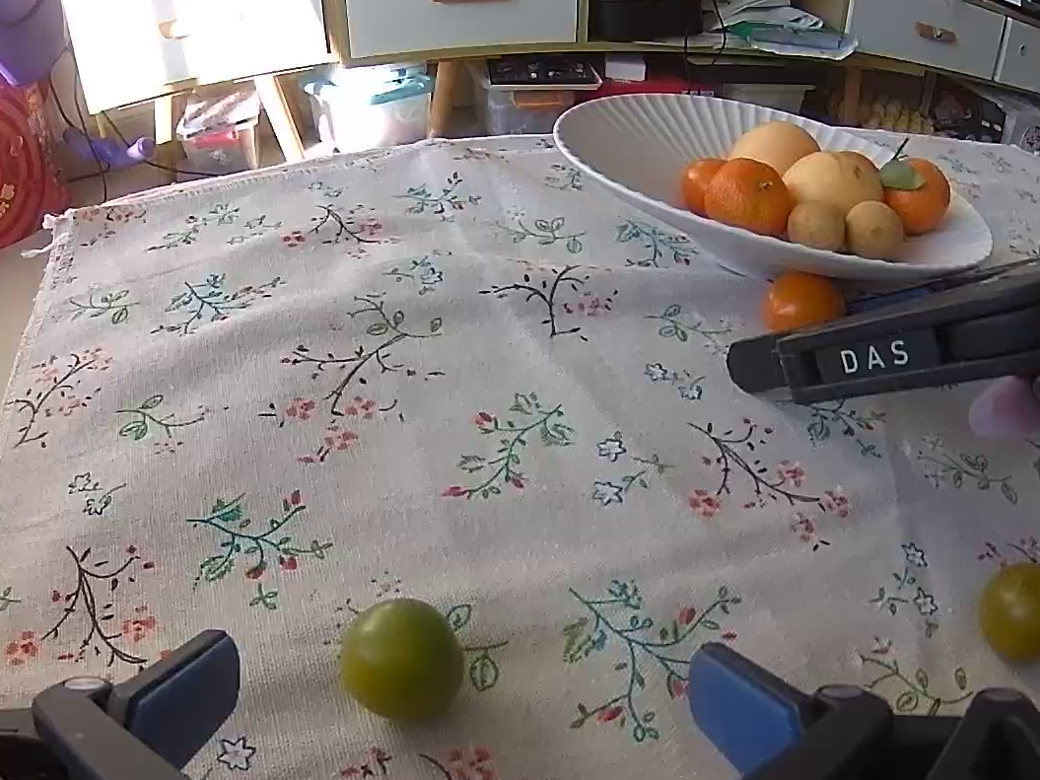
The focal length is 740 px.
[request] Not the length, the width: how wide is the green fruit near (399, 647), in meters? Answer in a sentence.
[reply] The width of the green fruit near (399, 647) is 0.028 m.
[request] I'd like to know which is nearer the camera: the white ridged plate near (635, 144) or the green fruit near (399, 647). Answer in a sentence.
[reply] Depth-wise, of the white ridged plate near (635, 144) and the green fruit near (399, 647), the nearer is the green fruit.
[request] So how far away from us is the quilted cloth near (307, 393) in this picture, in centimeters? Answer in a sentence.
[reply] In camera coordinates, the quilted cloth near (307, 393) has a depth of 24.4 cm.
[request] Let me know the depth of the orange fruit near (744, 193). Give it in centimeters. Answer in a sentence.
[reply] Measured from the camera, the orange fruit near (744, 193) is 26.9 cm away.
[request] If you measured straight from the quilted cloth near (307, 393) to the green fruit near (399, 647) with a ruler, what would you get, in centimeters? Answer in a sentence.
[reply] The straight-line distance between the quilted cloth near (307, 393) and the green fruit near (399, 647) is 11.7 cm.
